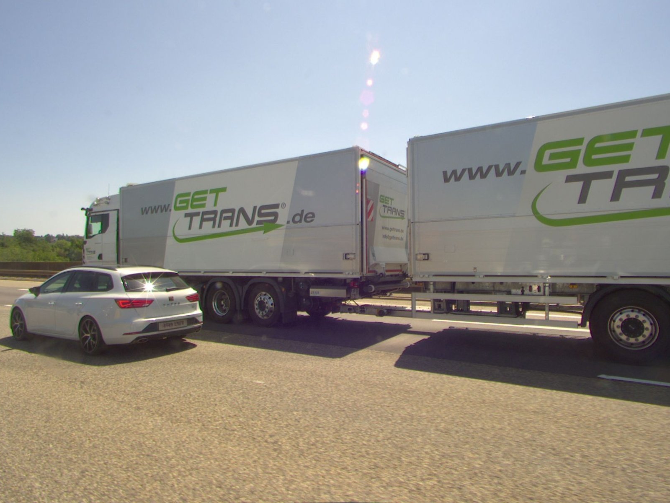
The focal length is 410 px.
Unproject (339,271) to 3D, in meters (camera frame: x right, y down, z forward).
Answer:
(0.10, 0.38, 8.24)

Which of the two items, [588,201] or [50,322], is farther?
[50,322]

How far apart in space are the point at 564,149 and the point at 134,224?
432 inches

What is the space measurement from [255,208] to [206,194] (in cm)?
178

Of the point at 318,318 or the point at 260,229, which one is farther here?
the point at 318,318

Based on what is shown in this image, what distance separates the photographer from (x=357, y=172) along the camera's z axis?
26.5 ft

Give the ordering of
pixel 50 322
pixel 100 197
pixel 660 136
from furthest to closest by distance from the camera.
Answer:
1. pixel 100 197
2. pixel 50 322
3. pixel 660 136

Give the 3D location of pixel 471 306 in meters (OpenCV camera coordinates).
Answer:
(2.78, 1.07, 8.27)

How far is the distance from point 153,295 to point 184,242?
443 cm

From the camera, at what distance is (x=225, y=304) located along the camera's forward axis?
34.4 ft

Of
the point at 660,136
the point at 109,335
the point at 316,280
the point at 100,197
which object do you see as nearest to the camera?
the point at 660,136

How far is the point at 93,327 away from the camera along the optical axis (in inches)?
270

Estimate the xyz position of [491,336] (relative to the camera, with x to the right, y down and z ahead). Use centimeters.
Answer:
(315, 164, 815)

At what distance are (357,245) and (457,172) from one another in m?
2.29

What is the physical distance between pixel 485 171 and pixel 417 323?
4.28 m

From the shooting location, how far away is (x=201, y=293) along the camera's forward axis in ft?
24.9

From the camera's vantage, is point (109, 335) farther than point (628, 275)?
Yes

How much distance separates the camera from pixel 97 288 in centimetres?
699

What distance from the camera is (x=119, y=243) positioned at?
12475mm

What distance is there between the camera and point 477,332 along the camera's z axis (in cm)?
838

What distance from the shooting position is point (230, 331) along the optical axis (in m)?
8.90

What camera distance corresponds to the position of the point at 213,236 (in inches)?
405

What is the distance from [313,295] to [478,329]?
3.71 metres
